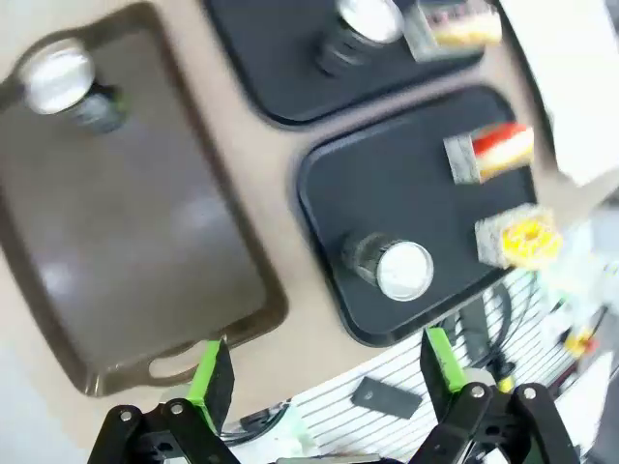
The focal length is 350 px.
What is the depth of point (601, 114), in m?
0.417
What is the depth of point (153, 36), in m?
0.301
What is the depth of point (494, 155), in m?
0.347
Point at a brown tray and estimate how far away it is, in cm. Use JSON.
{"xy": [138, 261], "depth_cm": 34.4}
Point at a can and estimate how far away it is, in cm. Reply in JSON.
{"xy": [398, 266], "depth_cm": 29.3}
